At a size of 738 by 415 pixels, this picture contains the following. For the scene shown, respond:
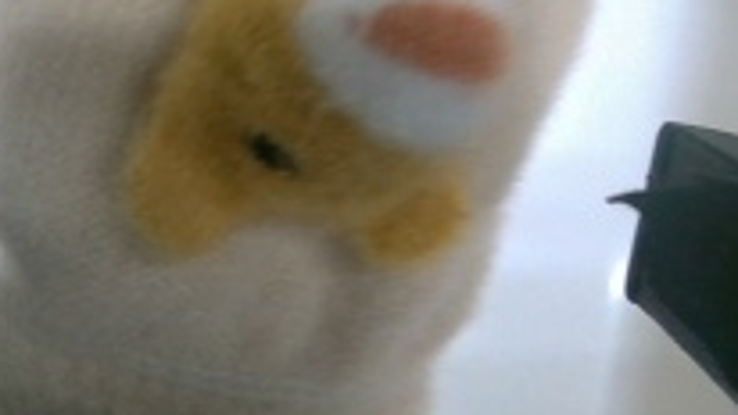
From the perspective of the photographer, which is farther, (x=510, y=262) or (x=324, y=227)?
(x=510, y=262)

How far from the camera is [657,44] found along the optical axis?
0.163 metres

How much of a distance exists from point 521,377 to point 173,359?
4.12 inches

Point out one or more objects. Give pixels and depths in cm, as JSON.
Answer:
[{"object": "plush sock", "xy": [213, 187], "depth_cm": 8.3}]

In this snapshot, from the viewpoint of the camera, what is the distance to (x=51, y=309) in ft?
0.279

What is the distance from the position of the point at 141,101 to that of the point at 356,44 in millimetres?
24

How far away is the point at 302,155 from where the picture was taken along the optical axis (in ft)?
0.271

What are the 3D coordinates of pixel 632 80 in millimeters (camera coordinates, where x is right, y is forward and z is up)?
(50, 164, 25)

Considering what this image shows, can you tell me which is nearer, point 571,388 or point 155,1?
point 155,1

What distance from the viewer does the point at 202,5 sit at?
7.9 cm

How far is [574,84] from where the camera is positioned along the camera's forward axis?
6.21 inches

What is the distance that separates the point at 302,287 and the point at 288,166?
0.051 feet

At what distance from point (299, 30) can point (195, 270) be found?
29 mm

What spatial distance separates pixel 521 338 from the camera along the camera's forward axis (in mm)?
172

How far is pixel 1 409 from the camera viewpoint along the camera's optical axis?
0.088 metres

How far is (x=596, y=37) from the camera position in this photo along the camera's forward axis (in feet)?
0.515

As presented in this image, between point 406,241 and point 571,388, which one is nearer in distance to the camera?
point 406,241

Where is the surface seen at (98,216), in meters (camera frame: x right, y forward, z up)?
(-0.030, 0.082, -0.001)
